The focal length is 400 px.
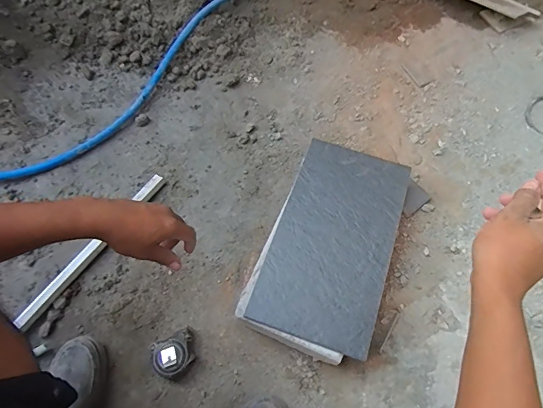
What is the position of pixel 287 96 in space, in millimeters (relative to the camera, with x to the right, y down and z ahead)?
(42, -280, 1048)

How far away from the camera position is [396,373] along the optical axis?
2.407 feet

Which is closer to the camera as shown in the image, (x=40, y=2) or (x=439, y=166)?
(x=439, y=166)

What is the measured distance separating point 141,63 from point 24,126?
13.19 inches

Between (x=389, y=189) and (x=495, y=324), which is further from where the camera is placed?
(x=389, y=189)

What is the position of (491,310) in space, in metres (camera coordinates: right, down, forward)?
(0.189, 0.092, 0.346)

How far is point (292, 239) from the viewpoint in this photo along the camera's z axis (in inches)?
29.84

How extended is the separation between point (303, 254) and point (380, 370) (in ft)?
0.835

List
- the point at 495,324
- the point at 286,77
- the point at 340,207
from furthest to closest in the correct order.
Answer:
1. the point at 286,77
2. the point at 340,207
3. the point at 495,324

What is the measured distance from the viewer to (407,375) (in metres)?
0.731

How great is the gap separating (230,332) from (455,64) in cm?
89.9

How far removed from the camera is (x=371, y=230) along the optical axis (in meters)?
0.769

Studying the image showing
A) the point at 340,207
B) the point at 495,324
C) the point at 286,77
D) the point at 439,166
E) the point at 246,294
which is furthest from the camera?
the point at 286,77

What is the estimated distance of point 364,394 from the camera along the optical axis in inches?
28.34

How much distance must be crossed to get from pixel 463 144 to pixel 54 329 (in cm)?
97.6

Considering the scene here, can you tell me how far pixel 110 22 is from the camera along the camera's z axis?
3.647 feet

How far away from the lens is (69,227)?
0.436m

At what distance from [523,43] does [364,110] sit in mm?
494

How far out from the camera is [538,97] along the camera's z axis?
1.004m

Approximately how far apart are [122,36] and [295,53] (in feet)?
1.570

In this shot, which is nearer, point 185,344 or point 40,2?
point 185,344

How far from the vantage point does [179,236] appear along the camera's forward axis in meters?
0.522

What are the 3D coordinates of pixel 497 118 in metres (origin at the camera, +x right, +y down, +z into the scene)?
(0.551, -0.208, 0.978)
